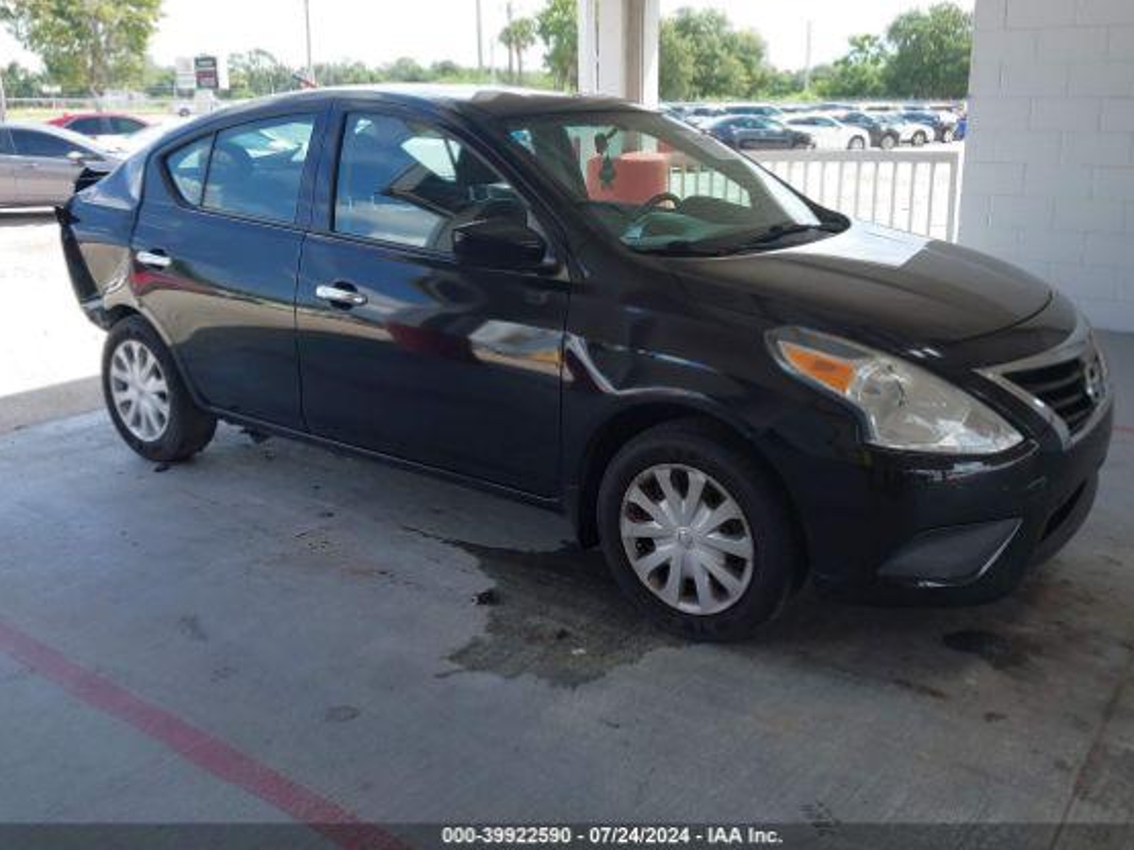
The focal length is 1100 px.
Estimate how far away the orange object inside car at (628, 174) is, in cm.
418.4
